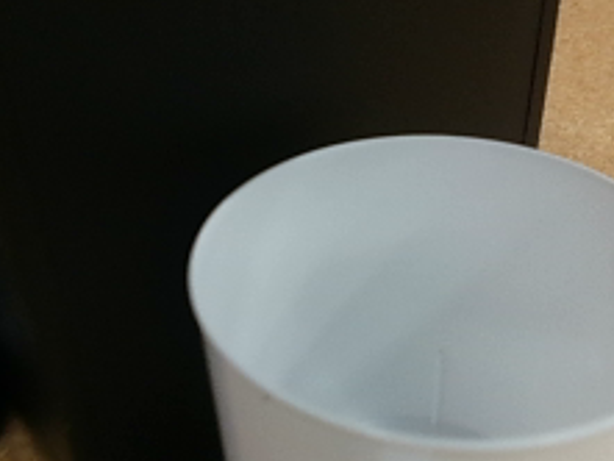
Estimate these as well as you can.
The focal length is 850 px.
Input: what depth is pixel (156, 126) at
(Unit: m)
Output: 0.140 m
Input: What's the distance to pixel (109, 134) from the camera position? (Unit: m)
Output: 0.136 m
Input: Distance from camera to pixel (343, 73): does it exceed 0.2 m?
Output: No
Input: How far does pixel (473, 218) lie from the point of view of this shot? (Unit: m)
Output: 0.154 m
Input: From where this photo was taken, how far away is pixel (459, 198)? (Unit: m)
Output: 0.154 m
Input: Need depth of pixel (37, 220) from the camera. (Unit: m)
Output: 0.136 m
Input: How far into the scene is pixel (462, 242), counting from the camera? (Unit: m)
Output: 0.156 m
